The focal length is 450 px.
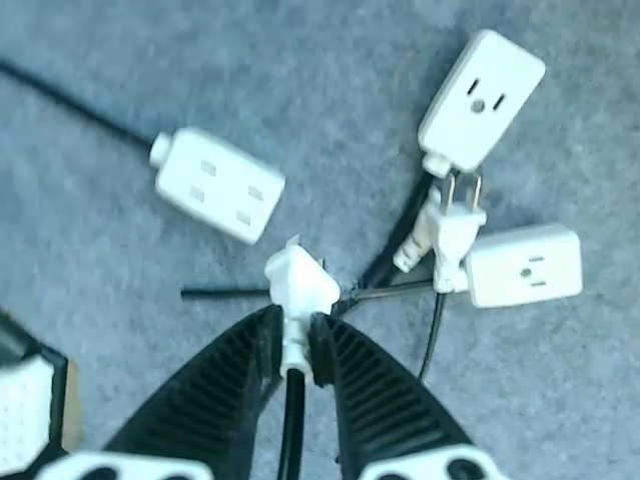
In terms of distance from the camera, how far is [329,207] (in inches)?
8.32

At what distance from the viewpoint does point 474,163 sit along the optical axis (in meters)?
0.185

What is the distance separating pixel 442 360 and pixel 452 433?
158mm

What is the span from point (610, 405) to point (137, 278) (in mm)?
256

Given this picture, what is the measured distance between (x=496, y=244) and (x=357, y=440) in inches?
5.36

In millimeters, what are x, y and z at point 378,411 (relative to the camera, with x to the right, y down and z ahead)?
(12, 35, 91)

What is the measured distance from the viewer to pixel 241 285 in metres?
0.224

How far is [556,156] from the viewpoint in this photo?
0.203m

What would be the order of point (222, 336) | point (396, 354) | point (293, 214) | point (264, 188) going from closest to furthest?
point (222, 336) < point (264, 188) < point (293, 214) < point (396, 354)

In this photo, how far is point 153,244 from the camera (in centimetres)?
21.8

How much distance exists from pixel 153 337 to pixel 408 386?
0.172 meters

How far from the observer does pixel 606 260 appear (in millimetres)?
217

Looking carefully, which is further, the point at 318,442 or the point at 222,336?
the point at 318,442

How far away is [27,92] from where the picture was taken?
0.652ft

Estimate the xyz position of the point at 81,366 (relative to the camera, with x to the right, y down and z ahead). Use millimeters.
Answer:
(-124, 66, 239)

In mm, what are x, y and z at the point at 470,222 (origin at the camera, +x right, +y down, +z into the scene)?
(63, -7, 187)

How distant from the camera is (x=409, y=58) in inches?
7.56

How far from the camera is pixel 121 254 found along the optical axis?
8.66 inches

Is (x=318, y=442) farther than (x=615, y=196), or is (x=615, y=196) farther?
(x=318, y=442)

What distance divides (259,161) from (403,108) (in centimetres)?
6.7

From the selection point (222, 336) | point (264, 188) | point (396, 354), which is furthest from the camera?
point (396, 354)

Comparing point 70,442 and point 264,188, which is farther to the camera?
point 70,442

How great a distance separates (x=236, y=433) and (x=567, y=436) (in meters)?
0.233
